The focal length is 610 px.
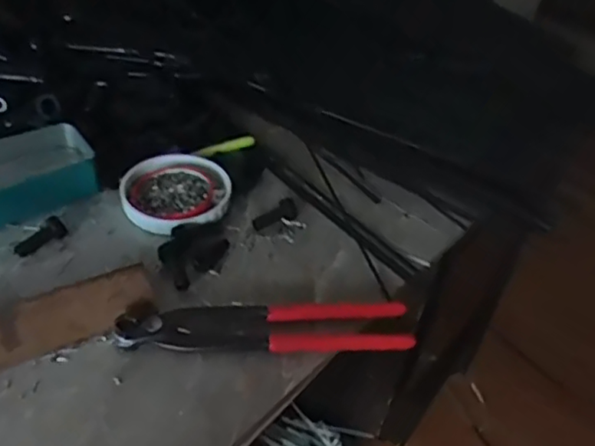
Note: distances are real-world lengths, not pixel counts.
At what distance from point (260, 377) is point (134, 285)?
109mm

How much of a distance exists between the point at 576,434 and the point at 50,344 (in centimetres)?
126.0

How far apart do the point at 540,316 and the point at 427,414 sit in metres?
0.328

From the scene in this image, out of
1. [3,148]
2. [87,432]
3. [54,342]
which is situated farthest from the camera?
[3,148]

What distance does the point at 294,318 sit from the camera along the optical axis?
0.424m

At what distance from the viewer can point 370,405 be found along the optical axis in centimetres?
111.9

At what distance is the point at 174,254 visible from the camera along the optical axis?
18.39 inches

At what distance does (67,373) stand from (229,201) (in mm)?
203

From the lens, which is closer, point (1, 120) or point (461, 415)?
point (1, 120)

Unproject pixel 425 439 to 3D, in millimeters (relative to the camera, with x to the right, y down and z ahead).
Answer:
(264, 446, 1264)

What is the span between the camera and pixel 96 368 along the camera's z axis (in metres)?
0.394

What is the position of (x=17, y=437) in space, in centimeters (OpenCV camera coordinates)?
(-16.1, 12.3, 35.4)

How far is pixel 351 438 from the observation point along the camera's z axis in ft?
3.799

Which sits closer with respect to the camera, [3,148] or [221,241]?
[221,241]

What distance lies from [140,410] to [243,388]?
0.064 meters

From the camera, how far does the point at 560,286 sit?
1.255 meters

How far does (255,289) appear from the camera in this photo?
0.458 meters

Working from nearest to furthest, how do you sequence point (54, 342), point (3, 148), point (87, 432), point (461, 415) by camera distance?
point (87, 432), point (54, 342), point (3, 148), point (461, 415)

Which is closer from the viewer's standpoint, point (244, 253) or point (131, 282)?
point (131, 282)

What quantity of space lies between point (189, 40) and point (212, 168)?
0.676ft

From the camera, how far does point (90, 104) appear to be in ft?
1.957

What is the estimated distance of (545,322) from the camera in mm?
1370

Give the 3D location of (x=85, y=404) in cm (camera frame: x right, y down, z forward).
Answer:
(-12.9, 11.0, 37.4)
